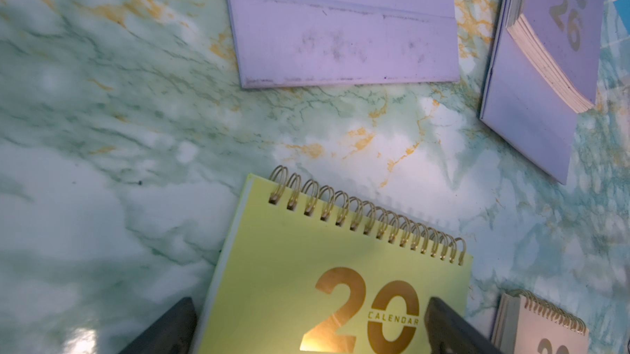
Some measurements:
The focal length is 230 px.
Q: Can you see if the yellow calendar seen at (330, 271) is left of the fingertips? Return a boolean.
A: False
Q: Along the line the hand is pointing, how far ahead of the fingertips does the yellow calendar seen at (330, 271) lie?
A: Estimated 2.4 cm.
